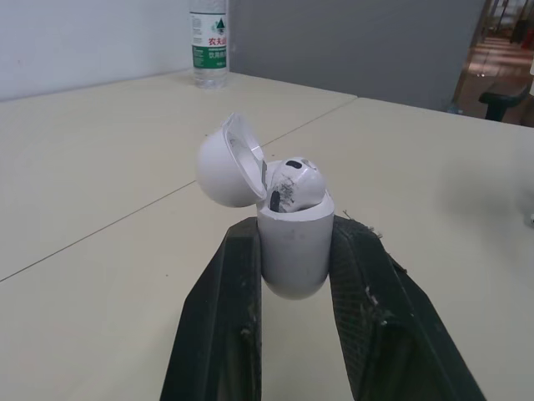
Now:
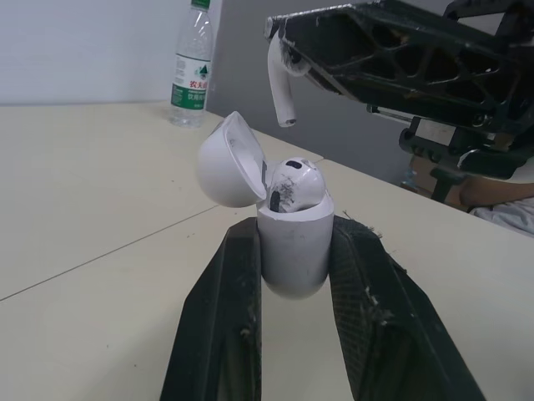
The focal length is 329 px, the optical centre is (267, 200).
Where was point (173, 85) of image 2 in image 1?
[193, 47]
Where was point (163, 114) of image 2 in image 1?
[187, 80]
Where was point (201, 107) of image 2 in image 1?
[224, 65]
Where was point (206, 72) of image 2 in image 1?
[223, 26]
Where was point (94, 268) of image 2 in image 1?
[141, 218]
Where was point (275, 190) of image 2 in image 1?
moved
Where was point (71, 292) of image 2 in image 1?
[123, 240]
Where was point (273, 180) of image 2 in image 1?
moved
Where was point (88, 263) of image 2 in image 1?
[135, 214]
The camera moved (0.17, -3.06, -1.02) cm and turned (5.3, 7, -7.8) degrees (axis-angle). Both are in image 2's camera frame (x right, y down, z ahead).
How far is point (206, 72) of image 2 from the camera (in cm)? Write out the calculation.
Match in image 1: (223, 26)
Lens distortion: small
Without the rotation = (223, 26) rotated by (-5.3, -7, 7.8) degrees = (206, 53)
Shift in y = 53 - 72 = -19 px
Pixels from centre = 53 - 200 = -147 px
Depth = (focal length * move down - pixels from centre * move ahead) / shift = (329 * (-3.06) - (-147) * (-1.02)) / (-19) = (-1006.74 - 149.94) / (-19) = -1156.68 / (-19) = 60.9 cm
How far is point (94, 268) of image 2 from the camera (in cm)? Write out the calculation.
Match in image 1: (141, 218)
Lens distortion: small
Without the rotation = (141, 218) rotated by (-5.3, -7, 7.8) degrees = (88, 229)
Shift in y = 229 - 268 = -39 px
Pixels from centre = 229 - 200 = 29 px
Depth = (focal length * move down - pixels from centre * move ahead) / shift = (329 * (-3.06) - 29 * (-1.02)) / (-39) = (-1006.74 - (-29.58)) / (-39) = -977.16 / (-39) = 25.1 cm
